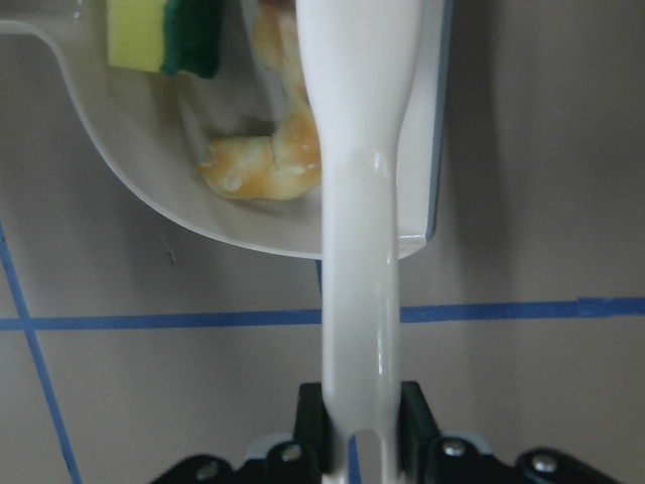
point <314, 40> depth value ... 14.2 cm.
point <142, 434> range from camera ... 36.1 cm.
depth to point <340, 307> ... 14.5 cm.
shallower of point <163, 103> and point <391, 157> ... Point <391, 157>.
